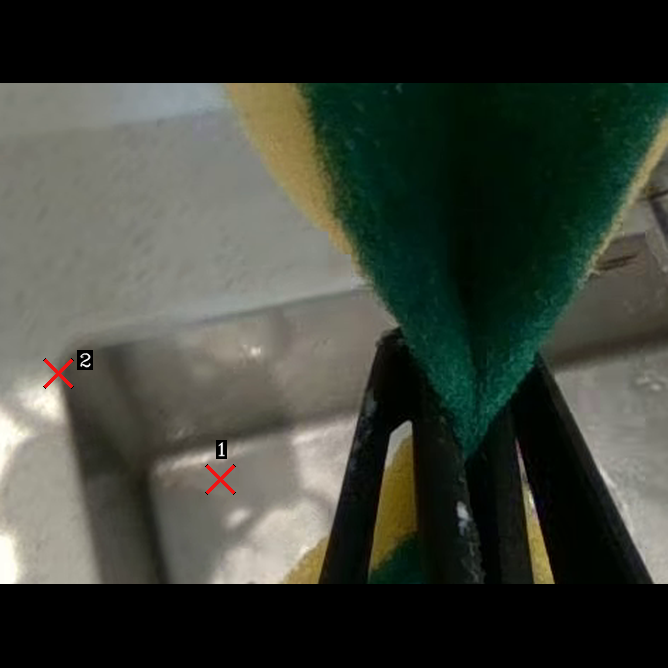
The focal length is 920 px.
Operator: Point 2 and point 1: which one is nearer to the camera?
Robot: Point 2.
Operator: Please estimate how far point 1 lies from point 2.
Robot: 23.0 centimetres.
